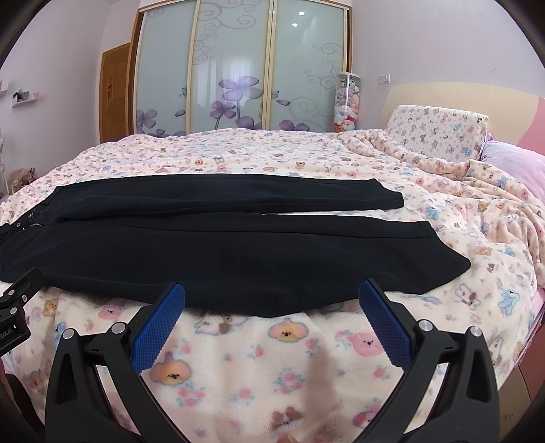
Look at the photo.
What's the distance from my viewpoint to the spot at pixel column 355, row 125? In m, please. Just the number.
Answer:
1.856
Distance from the spot at pixel column 355, row 125 to the spot at pixel column 182, row 103? In m, please. Just the number.
Answer:
1.845
Tell me if the spot at pixel column 141, row 132 is beyond 1.2m from the camera. Write 1 for yes and 0 for no.
Answer:
1
From the camera, how far is the spot at pixel column 327, row 311? In m, please. Just the number.
Answer:
0.165
